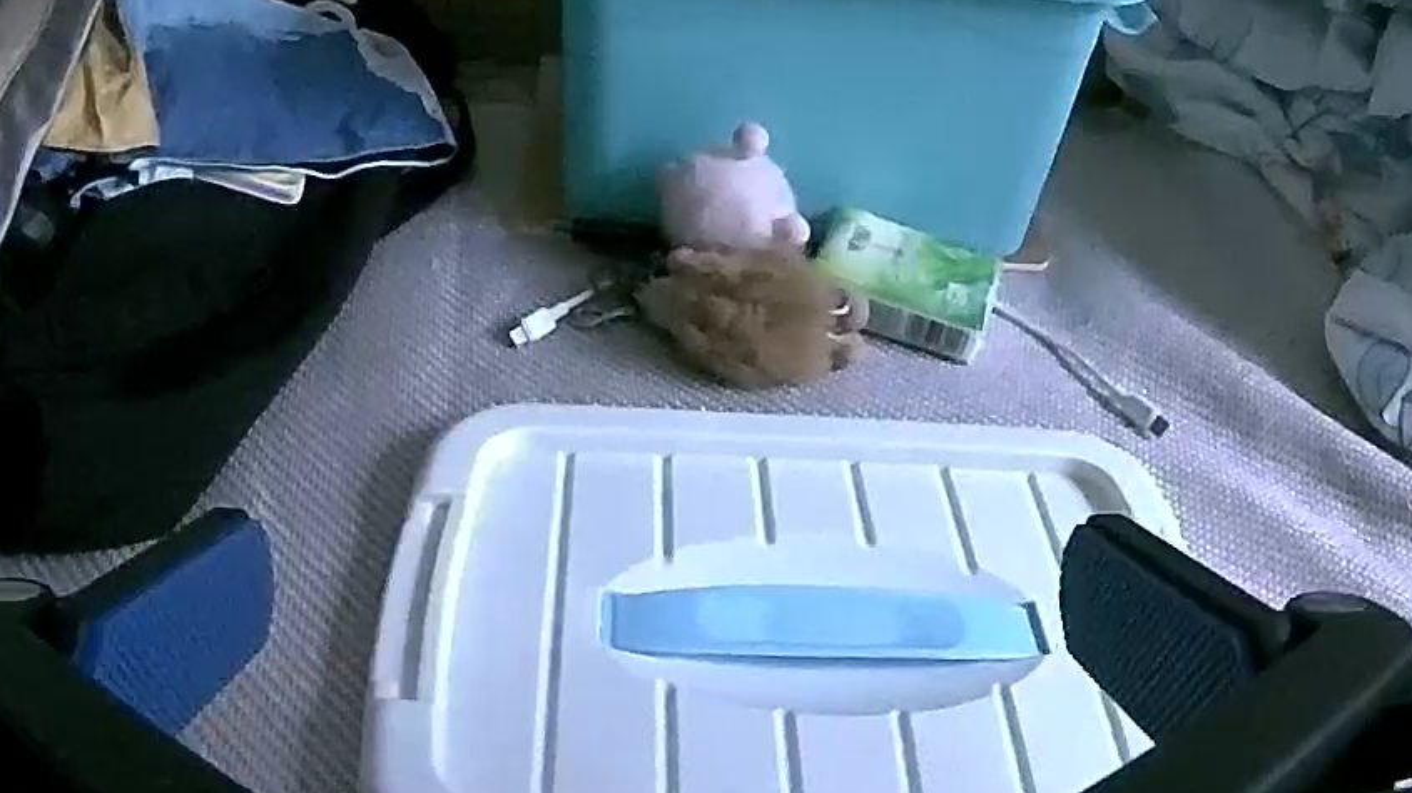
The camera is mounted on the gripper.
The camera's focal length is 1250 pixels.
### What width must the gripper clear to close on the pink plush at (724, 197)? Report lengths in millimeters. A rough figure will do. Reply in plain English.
Maybe 53 mm.

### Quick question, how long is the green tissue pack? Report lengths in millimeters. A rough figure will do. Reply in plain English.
around 76 mm

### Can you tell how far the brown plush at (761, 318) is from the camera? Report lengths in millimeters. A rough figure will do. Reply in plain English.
It's roughly 463 mm from the lens.

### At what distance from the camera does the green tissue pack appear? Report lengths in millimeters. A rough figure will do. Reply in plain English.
It's roughly 499 mm from the lens.

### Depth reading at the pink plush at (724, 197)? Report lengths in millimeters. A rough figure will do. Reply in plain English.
That's 486 mm.

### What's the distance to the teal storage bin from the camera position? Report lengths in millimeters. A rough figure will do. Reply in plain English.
Its depth is about 485 mm.

